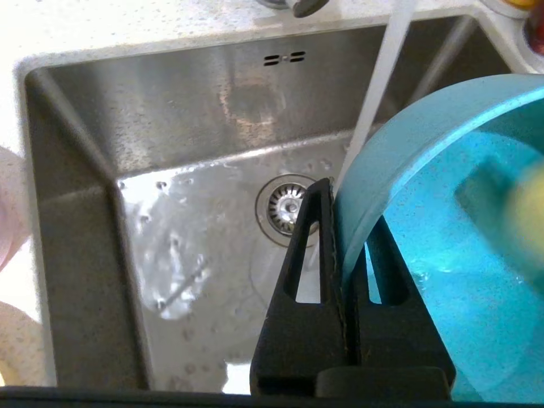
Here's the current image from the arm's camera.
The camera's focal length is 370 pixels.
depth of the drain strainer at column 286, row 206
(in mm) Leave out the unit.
529
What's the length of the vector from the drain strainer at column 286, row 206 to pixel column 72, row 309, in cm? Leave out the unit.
30.1
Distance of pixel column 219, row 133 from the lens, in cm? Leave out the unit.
49.6
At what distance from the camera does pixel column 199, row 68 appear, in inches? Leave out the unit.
15.7
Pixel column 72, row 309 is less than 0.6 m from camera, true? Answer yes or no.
Yes
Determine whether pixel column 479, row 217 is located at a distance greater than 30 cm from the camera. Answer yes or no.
No
